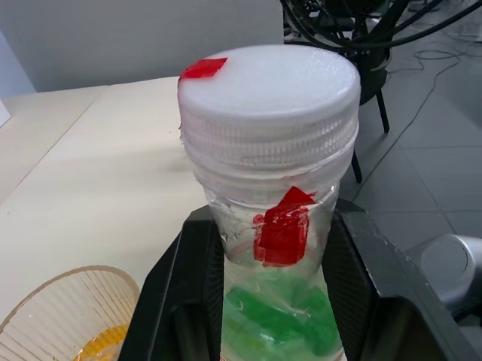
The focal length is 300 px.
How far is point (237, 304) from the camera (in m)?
0.093
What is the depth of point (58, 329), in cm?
15.9
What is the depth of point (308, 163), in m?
0.057
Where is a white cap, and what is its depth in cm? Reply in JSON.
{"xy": [272, 134], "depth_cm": 5.3}
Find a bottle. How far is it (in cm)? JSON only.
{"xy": [302, 95], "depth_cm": 5.6}
